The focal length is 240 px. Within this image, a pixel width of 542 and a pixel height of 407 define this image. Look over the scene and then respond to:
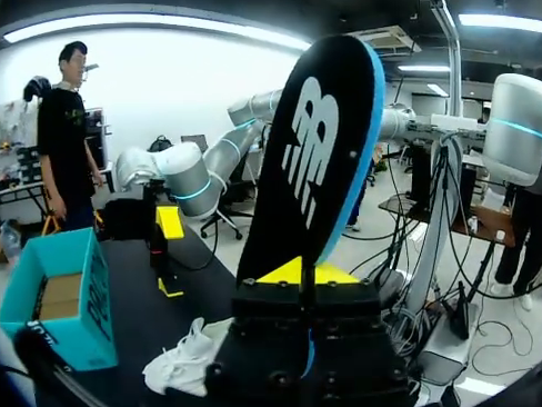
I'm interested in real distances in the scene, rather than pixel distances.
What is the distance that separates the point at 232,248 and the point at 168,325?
5.937 ft

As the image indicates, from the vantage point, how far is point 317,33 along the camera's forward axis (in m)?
3.512

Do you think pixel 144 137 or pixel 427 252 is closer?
pixel 427 252

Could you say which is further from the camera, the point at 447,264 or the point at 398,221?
the point at 447,264

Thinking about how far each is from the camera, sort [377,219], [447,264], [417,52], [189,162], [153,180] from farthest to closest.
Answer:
[417,52]
[377,219]
[447,264]
[189,162]
[153,180]

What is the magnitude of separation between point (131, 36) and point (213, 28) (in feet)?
3.994

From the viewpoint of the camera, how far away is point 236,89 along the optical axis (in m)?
3.370

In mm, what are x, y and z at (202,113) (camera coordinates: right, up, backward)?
(-1050, 1285, -3201)

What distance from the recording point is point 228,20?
2534 millimetres

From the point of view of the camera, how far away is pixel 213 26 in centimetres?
245.3

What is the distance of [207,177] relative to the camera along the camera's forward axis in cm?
51.9

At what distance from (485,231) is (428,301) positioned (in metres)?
0.466

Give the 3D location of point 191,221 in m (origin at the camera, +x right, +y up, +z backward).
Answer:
(-1.003, -0.246, -2.835)

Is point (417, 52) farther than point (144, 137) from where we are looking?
Yes

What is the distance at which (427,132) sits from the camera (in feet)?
2.076

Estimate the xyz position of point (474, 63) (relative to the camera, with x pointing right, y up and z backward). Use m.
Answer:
(4.589, 3.101, -3.072)

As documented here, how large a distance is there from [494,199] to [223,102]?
4112 mm

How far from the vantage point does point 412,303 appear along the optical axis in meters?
0.885

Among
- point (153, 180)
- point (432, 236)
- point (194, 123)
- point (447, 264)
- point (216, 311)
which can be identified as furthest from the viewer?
point (194, 123)

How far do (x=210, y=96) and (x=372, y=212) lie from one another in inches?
114.38

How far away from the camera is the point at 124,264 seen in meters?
0.689

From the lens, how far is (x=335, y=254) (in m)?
2.157

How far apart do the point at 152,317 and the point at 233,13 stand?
12.123ft
